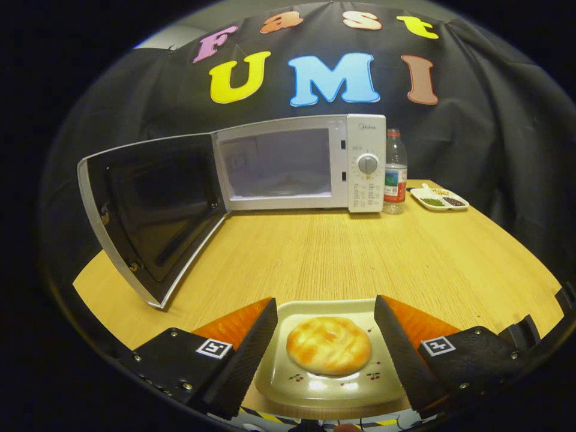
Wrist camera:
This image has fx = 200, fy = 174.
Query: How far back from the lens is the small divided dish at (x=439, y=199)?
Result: 16.0 inches
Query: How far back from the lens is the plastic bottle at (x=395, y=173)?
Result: 14.1 inches
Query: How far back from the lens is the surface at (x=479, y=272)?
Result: 6.9 inches
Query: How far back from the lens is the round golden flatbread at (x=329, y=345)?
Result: 4.9 inches
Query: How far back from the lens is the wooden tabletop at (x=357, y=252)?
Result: 11.8 inches
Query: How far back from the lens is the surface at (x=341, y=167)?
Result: 14.8 inches
